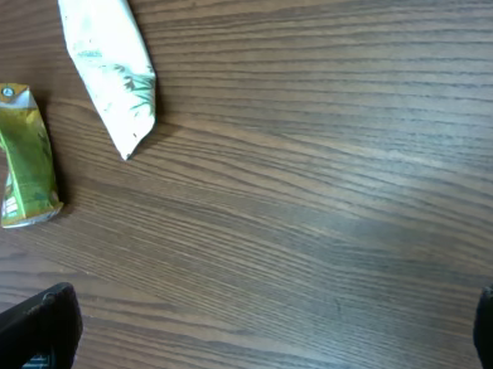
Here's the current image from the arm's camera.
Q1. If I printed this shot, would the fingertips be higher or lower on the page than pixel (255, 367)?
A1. Higher

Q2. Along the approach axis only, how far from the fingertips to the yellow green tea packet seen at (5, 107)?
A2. Approx. 11.4 in

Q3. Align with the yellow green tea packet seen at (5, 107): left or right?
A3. Left

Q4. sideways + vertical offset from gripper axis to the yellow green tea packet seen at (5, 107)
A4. 10.0 in to the left, 1.7 in down

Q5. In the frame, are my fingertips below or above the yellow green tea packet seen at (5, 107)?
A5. Below

